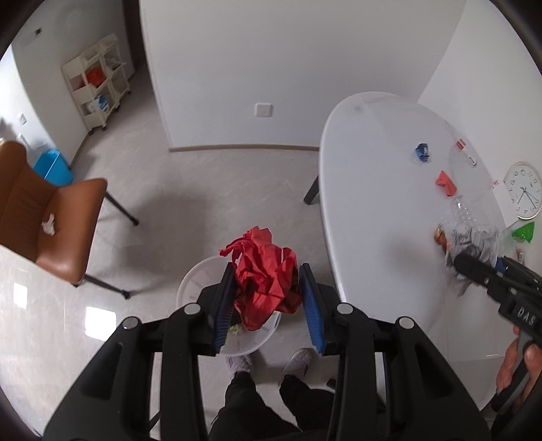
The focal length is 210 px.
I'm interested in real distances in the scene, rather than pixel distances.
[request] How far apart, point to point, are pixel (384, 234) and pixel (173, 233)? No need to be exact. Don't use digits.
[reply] one thousand forty-four millimetres
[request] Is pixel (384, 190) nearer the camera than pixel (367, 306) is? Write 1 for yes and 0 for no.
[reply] 0
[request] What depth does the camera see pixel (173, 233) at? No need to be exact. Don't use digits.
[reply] one thousand seventy-eight millimetres
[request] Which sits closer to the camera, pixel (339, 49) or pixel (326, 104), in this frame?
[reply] pixel (339, 49)
